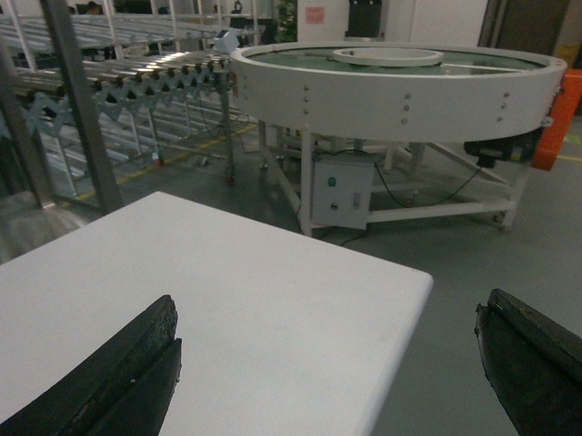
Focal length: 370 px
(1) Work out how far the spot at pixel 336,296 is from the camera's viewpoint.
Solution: About 0.434m.
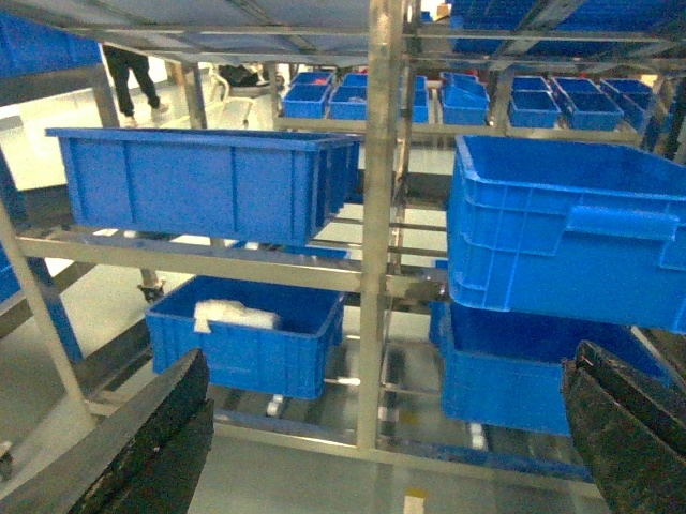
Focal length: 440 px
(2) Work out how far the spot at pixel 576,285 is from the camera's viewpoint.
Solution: About 0.490m.
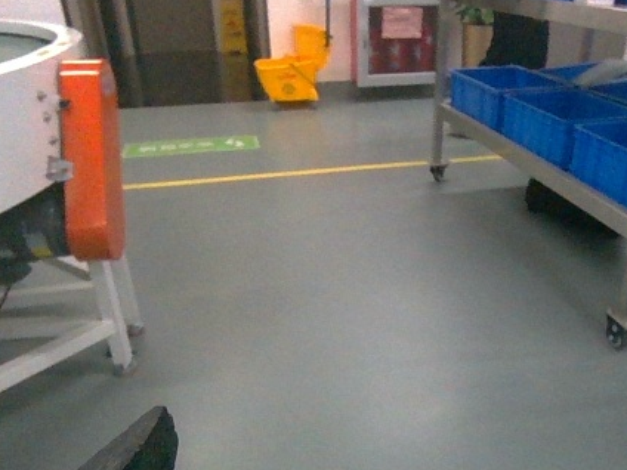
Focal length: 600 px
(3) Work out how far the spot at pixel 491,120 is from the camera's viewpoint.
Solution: About 2.352m.
